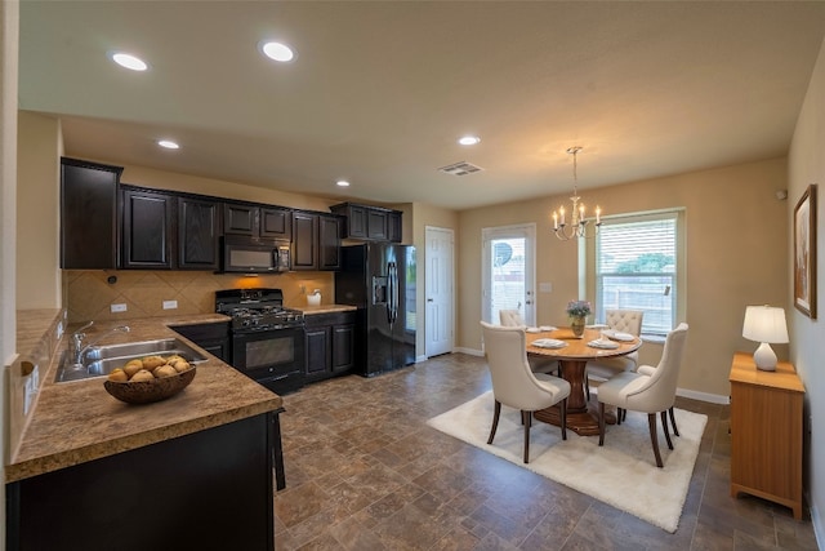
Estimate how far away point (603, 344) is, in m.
3.027
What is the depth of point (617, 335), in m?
3.326
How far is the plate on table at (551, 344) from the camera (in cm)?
310.4
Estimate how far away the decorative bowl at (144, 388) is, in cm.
125.4
